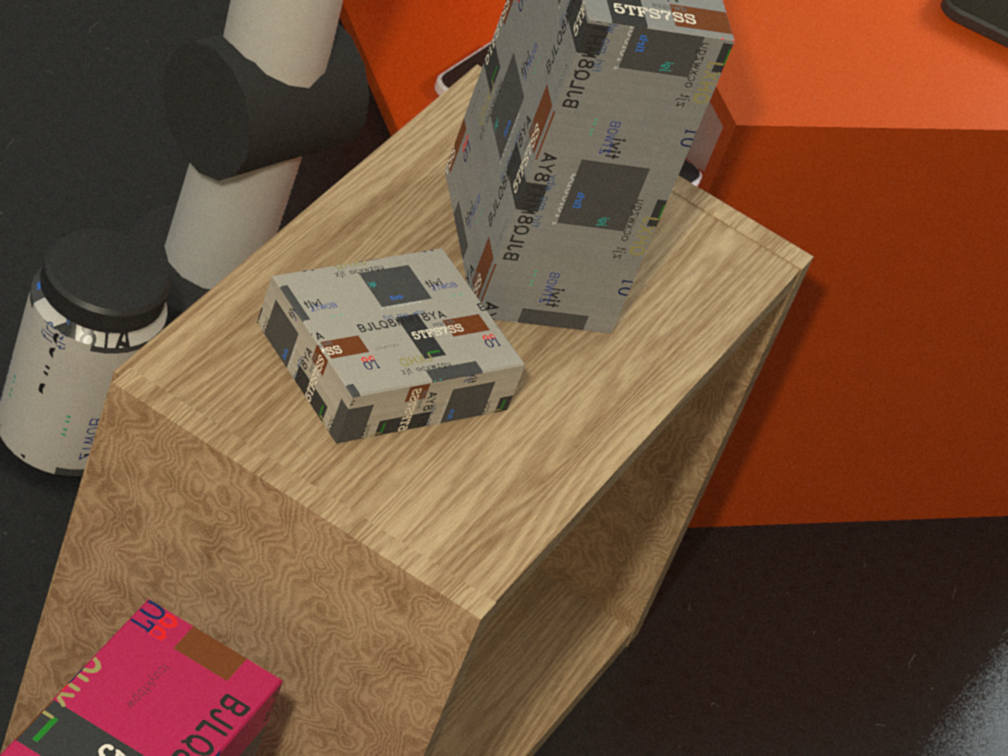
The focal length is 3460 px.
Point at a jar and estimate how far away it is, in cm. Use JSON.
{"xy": [78, 343], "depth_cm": 160.8}
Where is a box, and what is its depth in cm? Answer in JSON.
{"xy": [578, 149], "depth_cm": 138.9}
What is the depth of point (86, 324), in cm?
160.3
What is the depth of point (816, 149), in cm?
159.9
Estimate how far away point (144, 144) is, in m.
1.87
